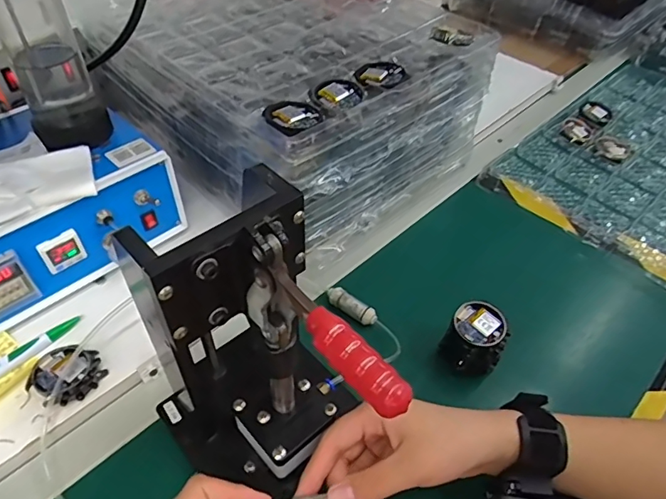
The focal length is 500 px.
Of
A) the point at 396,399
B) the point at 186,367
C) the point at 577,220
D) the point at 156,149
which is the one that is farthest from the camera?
the point at 577,220

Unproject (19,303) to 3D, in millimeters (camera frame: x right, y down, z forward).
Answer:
(-279, 48, 443)

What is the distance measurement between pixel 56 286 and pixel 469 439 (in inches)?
15.14

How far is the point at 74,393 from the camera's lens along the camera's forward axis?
40.9 centimetres

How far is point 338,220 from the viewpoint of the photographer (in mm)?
518

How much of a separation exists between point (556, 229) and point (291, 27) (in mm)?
394

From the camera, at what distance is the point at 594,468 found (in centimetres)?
35.6

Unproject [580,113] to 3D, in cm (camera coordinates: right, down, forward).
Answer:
(36.9, -20.4, 74.3)

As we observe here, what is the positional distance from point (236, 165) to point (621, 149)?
1.758 feet

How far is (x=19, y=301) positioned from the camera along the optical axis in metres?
0.44

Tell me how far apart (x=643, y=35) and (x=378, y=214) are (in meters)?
0.66

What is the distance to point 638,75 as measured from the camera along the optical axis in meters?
0.84

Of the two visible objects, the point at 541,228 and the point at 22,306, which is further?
the point at 541,228

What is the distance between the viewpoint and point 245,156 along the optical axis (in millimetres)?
461

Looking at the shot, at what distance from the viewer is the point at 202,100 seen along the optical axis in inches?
18.90

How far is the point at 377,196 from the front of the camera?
21.44 inches

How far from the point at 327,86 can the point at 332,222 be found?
5.23 inches

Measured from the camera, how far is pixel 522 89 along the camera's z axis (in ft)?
2.85

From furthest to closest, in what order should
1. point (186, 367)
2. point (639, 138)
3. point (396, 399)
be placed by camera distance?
point (639, 138) > point (186, 367) > point (396, 399)

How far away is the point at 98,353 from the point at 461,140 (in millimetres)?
460

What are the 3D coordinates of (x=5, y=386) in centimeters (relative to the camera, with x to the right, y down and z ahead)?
(-28.0, 11.7, 42.6)

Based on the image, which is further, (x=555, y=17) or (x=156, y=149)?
(x=555, y=17)
